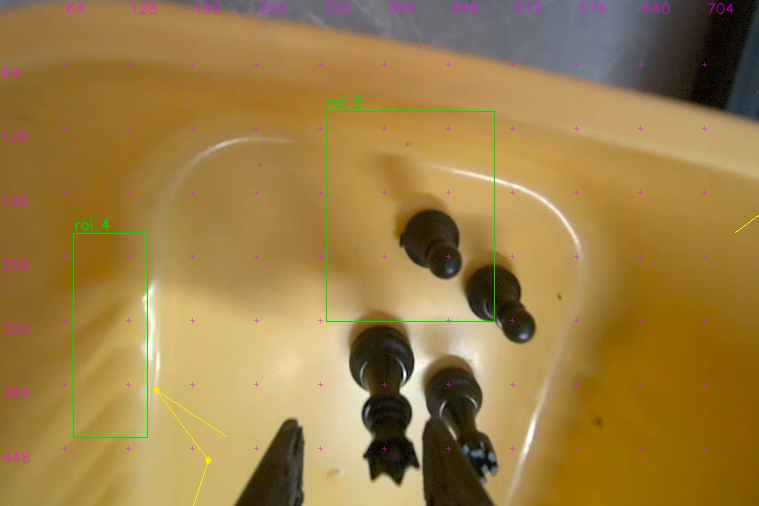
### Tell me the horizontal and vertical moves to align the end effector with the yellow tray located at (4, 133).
I'd say 5.1 centimetres to the left and 7.3 centimetres up.

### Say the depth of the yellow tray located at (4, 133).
It's about 5.5 centimetres away.

